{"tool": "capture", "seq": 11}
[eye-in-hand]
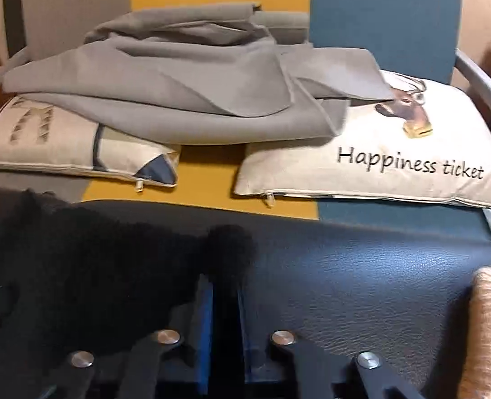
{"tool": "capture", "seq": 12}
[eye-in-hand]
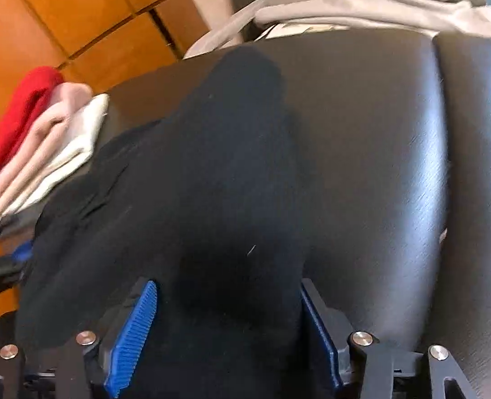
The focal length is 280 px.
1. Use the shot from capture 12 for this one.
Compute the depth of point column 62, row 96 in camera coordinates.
around 371 mm
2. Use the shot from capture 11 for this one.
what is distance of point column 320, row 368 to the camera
around 61 mm
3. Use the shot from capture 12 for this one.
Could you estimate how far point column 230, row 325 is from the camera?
around 116 mm
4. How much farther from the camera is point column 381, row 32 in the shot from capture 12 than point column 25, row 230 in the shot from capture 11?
152 mm
